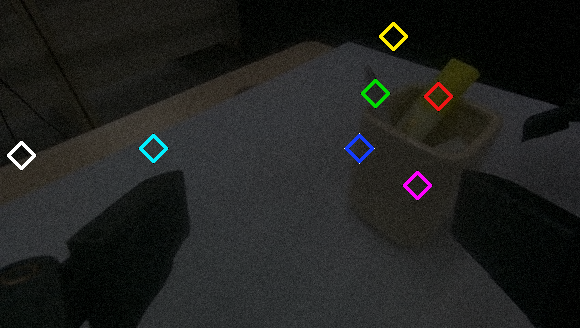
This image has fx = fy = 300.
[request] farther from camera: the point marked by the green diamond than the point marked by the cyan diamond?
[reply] no
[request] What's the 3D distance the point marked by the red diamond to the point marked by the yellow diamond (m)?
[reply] approx. 0.789 m
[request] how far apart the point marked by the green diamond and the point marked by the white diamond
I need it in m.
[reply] approx. 1.693 m
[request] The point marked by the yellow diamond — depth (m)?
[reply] approx. 0.905 m
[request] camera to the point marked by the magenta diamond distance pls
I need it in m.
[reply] approx. 0.202 m
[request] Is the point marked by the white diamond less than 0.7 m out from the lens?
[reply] no
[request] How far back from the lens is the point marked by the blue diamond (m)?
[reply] approx. 0.230 m
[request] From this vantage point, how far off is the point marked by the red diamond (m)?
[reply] approx. 0.224 m
